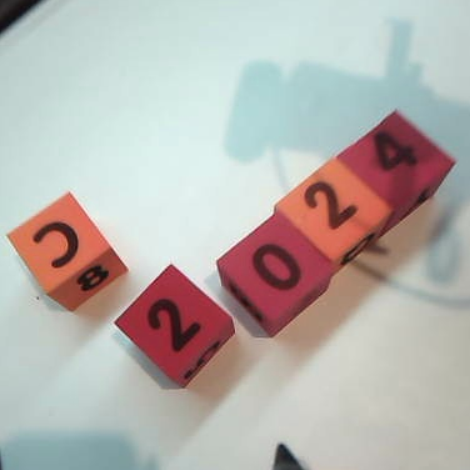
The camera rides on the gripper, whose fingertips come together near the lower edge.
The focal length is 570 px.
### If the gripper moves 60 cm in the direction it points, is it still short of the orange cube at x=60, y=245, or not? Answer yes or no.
No.

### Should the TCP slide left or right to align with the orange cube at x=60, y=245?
Should be left.

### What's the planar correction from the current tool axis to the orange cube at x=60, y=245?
You'd move 7.5 cm to the left and 9.9 cm down.

